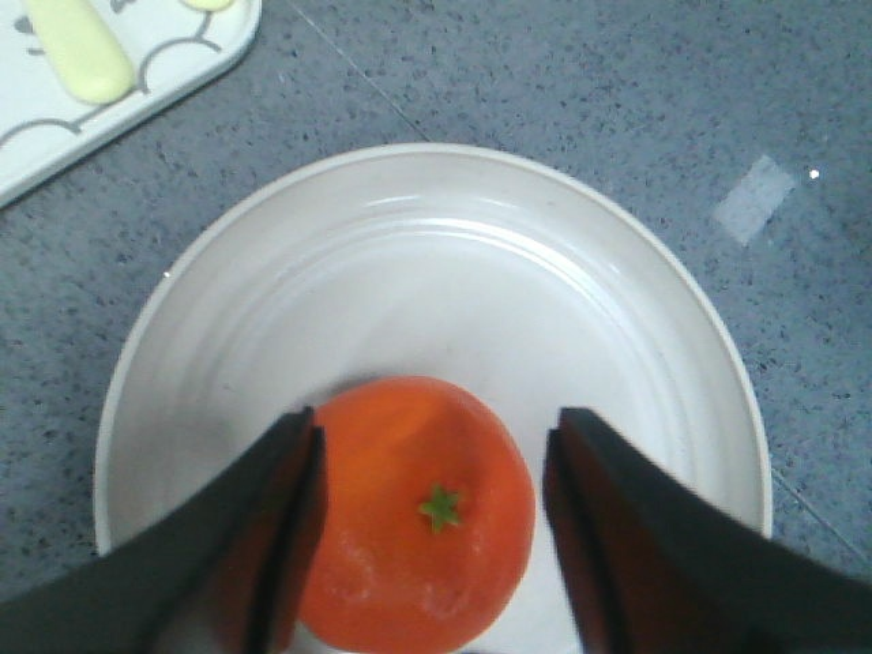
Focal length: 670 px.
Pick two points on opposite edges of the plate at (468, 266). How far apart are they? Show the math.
Real size ≈ 18.3 cm
Opposite edges: (123, 351), (728, 335)
Size in the image = √((728 - 123)² + (351 - 335)²) = 605 px
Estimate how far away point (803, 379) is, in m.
0.253
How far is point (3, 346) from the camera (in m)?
0.195
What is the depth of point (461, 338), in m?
0.227
